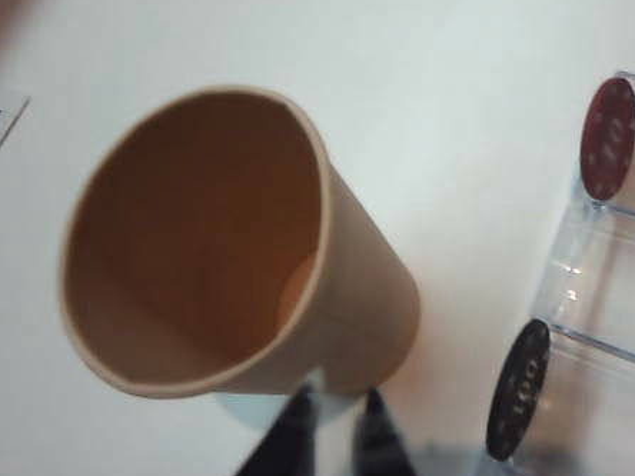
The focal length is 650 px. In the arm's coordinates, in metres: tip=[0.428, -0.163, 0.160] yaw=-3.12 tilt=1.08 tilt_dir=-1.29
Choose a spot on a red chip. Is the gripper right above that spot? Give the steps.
Red chip: pixel (608, 135)
Going straight down, the gripper lands at: (540, 474)
Offset right in the picture: about 0.037 m
Offset up in the picture: about 0.090 m
Picture right, in the arm's axes = (cos(yaw), sin(yaw)) = (cos(-3.12), sin(-3.12)) = (-1.000, -0.022)
Picture up, in the arm's axes = (-sin(yaw), cos(yaw)) = (0.022, -1.000)
Move = offset right * picture right + offset up * picture up = 0.037 * (-1.000, -0.022) + 0.090 * (0.022, -1.000) = (-0.035, -0.091) m
New position = tip + move = (0.428, -0.163) + (-0.035, -0.091) = (0.393, -0.254) m
Distance to move = sqrt((-0.035)^2 + (-0.091)^2) = 0.097 m
Lined up (within 0.02 m)? 0.097 >= 0.02, so no
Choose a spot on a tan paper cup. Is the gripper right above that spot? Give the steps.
Tan paper cup: pixel (226, 266)
Going straight down, the gripper lands at: (540, 474)
Offset right in the picture: about -0.084 m
Offset up in the picture: about 0.058 m
Picture right, in the arm's axes = (cos(yaw), sin(yaw)) = (cos(-3.12), sin(-3.12)) = (-1.000, -0.022)
Picture up, in the arm's axes = (-sin(yaw), cos(yaw)) = (0.022, -1.000)
Move = offset right * picture right + offset up * picture up = -0.084 * (-1.000, -0.022) + 0.058 * (0.022, -1.000) = (0.085, -0.056) m
New position = tip + move = (0.428, -0.163) + (0.085, -0.056) = (0.513, -0.219) m
Distance to move = sqrt(0.085^2 + (-0.056)^2) = 0.102 m
Lined up (within 0.02 m)? 0.102 >= 0.02, so no
